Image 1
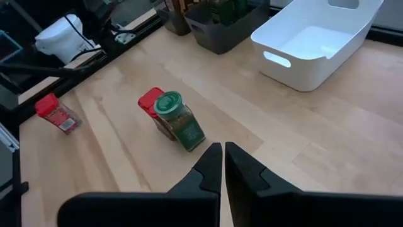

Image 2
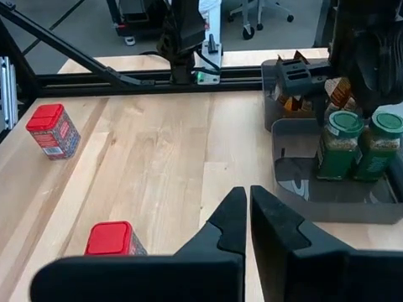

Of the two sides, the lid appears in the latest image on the right.
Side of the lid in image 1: left.
